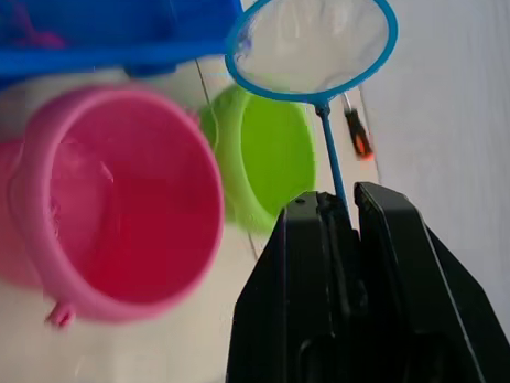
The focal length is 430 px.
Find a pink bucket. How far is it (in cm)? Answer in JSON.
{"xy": [95, 210], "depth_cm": 24.3}
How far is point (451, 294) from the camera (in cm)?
6.1
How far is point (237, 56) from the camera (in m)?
0.191
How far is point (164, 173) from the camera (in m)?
0.249
